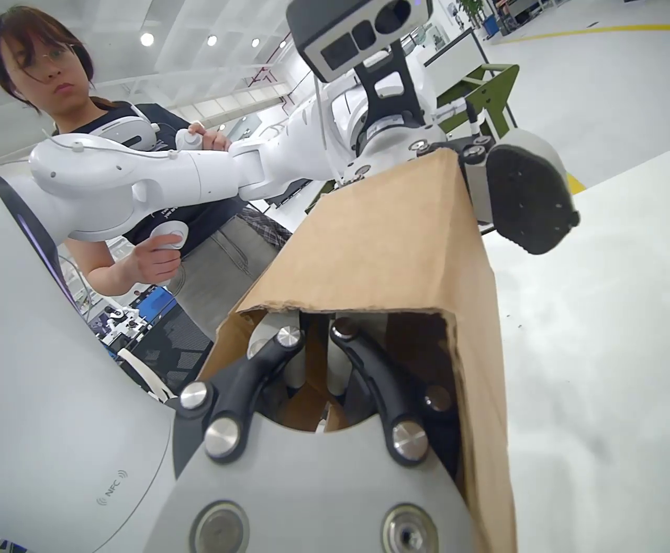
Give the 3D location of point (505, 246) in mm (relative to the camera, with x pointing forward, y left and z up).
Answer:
(407, -290, 28)

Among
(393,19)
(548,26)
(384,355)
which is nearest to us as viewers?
(384,355)

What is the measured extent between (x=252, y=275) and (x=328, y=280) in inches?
21.08

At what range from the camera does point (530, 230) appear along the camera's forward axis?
10.9 centimetres

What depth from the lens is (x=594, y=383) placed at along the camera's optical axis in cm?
21.9

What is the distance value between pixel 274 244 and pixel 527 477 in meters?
0.57

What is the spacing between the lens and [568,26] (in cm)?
191.8

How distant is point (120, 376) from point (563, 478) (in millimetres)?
488

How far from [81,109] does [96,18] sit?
3.86 meters

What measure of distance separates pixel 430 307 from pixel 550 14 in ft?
14.32

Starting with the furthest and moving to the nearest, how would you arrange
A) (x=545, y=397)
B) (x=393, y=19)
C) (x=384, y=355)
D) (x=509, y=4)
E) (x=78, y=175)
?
(x=509, y=4) > (x=78, y=175) > (x=545, y=397) > (x=393, y=19) > (x=384, y=355)

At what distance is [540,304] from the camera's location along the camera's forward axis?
307 mm

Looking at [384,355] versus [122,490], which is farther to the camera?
[122,490]

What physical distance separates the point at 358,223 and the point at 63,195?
39.0 centimetres

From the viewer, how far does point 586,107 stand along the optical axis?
3.967 feet

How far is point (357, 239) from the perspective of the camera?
0.10 m

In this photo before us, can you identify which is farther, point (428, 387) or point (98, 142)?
point (98, 142)

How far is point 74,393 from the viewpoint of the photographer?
9.32 inches

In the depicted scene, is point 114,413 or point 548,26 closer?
point 114,413

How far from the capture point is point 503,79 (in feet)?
1.74

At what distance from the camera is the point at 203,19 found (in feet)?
10.94

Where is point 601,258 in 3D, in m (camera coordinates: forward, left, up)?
(0.287, -0.337, 0.006)

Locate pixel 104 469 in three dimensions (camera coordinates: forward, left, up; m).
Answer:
(0.238, 0.247, -0.224)
